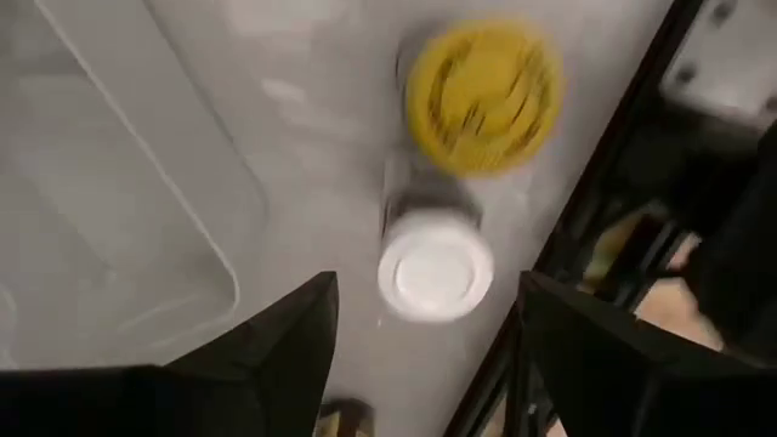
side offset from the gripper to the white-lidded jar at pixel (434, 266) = Right by 4 mm.
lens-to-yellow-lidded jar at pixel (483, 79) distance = 120 mm.
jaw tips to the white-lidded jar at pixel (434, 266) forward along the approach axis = 37 mm.
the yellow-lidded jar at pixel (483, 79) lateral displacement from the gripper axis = Right by 16 mm.
